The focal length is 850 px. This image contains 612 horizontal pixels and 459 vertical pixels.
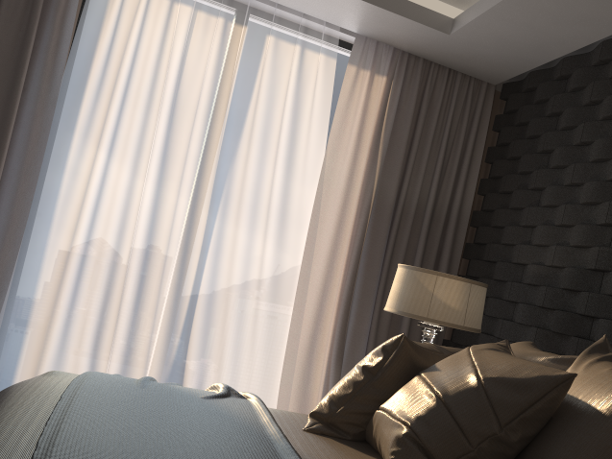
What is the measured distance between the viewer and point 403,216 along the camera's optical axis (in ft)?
16.6

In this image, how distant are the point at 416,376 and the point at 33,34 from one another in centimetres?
283

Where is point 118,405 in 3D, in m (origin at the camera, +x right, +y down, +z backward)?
(-0.51, 0.49, -2.37)

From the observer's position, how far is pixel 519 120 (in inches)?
185

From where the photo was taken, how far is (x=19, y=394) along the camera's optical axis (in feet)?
8.36

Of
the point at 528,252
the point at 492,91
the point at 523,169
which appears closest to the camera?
the point at 528,252

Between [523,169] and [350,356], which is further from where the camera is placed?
[350,356]

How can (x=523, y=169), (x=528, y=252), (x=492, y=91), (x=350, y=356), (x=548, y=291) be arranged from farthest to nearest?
(x=492, y=91)
(x=350, y=356)
(x=523, y=169)
(x=528, y=252)
(x=548, y=291)

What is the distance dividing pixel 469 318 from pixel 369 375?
4.04ft

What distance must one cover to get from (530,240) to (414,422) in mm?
2297

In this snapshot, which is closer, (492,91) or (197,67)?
(197,67)

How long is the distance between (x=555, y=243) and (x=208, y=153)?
1911 millimetres

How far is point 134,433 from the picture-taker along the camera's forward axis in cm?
207

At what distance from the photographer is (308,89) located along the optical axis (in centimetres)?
482

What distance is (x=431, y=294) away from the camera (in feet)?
12.1

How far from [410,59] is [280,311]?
66.3 inches

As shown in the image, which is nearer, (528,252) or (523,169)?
(528,252)

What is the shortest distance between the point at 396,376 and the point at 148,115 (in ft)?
8.18

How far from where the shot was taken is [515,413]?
212 cm

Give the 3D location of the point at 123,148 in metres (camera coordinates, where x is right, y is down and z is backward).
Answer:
(-0.94, -0.42, -4.52)

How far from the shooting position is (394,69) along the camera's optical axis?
196 inches

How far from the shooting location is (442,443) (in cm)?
214

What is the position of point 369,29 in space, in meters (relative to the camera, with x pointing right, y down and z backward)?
(0.36, -1.12, -4.76)
